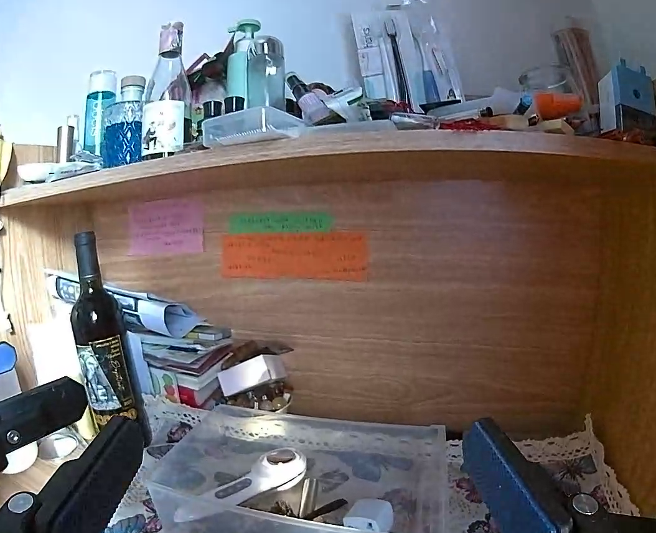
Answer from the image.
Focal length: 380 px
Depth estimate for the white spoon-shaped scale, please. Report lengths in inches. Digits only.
13.4

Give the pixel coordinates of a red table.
no red table in view

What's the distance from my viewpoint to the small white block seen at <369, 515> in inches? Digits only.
10.8

